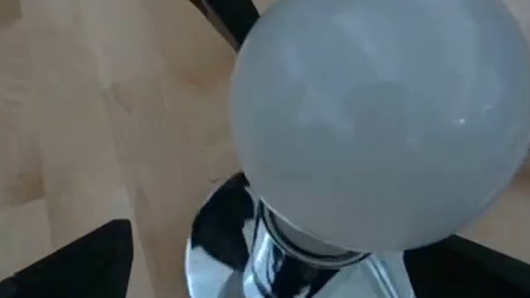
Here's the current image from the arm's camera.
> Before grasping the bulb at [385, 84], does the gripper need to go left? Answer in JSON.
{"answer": false}
